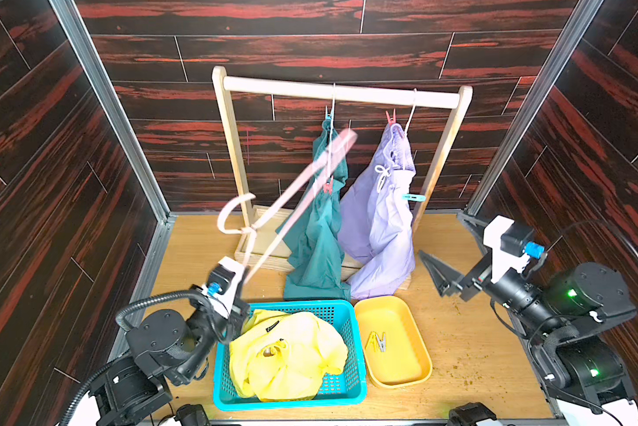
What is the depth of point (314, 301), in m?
0.881
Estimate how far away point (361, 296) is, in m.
0.976
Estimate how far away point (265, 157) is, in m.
1.051
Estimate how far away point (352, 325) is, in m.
0.837
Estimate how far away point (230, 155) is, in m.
0.849
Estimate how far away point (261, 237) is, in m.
1.145
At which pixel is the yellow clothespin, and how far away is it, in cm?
(373, 342), 89.4 cm
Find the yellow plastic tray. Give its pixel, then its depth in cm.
(395, 347), 88.8 cm
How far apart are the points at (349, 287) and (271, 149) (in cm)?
49.2
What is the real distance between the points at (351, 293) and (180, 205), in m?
0.748
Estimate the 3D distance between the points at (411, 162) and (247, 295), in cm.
61.4
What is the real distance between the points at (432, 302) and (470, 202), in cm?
47.3
